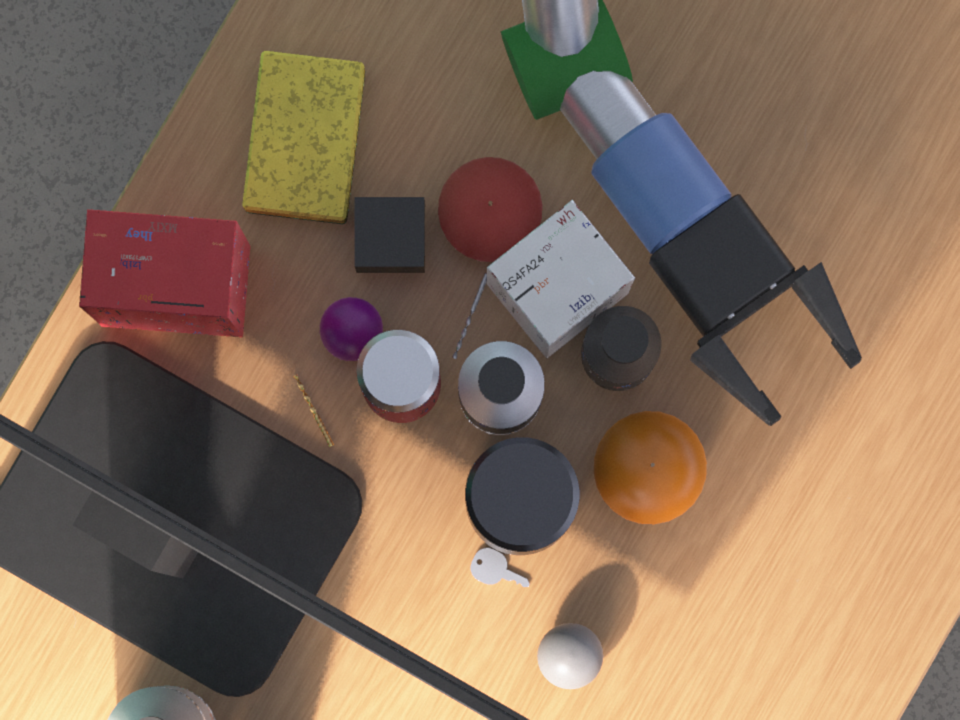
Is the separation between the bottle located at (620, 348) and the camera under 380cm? yes
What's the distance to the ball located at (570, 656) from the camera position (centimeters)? 271cm
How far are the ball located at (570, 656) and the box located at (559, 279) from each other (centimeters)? 25cm
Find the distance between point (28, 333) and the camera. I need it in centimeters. 346cm
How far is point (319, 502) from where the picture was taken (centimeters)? 275cm
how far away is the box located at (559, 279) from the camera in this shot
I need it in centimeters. 265cm
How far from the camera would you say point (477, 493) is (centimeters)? 265cm
